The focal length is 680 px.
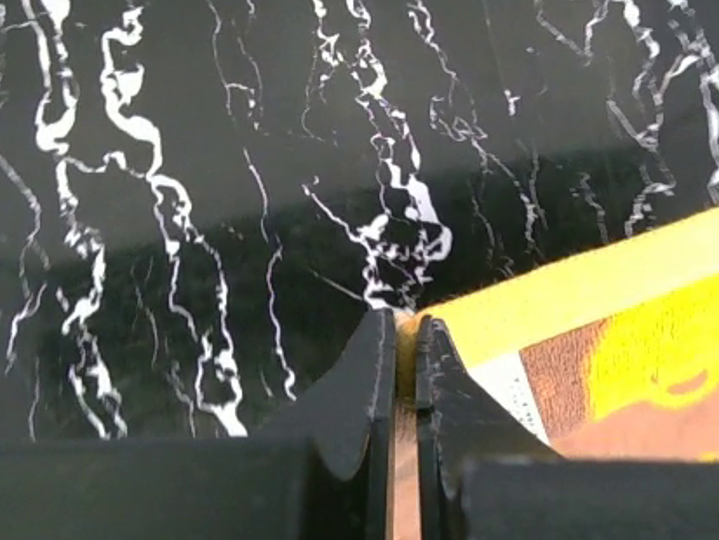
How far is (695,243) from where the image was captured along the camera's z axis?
0.501ft

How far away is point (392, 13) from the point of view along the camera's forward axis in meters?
0.404

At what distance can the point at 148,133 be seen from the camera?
15.36 inches

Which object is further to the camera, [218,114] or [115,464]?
[218,114]

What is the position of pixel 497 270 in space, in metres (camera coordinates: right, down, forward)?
(0.080, 0.000, 0.391)

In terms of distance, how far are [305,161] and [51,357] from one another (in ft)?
0.567

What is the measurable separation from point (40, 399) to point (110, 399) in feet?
0.116

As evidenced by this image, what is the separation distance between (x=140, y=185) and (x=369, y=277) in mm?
138

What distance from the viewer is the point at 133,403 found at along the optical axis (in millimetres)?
376

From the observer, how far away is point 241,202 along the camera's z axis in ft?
1.275

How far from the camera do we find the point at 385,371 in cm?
11.4

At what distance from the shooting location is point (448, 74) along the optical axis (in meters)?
0.402

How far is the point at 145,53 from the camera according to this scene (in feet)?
1.294

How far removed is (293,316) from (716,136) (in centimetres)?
28.4

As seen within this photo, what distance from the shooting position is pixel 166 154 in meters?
0.389

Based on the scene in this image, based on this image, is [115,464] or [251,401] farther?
[251,401]

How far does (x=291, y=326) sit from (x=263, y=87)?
0.138 m

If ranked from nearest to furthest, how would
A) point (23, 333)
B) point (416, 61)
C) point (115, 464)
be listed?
1. point (115, 464)
2. point (23, 333)
3. point (416, 61)

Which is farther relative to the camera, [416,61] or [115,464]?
[416,61]

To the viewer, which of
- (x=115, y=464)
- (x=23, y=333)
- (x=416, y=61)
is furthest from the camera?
(x=416, y=61)

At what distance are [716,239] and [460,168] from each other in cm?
25.1

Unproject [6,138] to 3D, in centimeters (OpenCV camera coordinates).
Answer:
(-19.3, -7.3, 38.6)

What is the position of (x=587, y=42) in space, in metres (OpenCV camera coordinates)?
(0.142, -0.142, 0.408)
